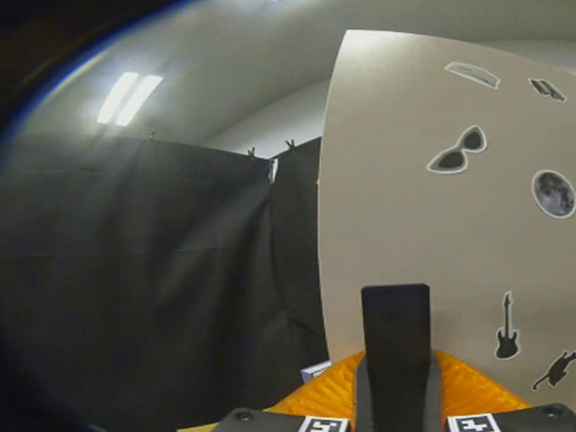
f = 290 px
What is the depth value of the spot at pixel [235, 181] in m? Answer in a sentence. It's roughly 1.42 m from the lens.
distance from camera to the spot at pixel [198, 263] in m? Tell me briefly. 1.14 m from the camera.
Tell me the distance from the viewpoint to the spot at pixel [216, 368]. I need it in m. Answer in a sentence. I'd say 0.99 m.
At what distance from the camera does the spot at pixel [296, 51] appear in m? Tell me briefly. 2.11 m or so.
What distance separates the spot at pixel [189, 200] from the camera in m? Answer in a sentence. It's roughly 1.22 m from the lens.
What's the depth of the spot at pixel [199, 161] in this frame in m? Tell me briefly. Roughly 1.31 m from the viewpoint.
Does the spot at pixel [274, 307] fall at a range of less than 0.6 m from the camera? No
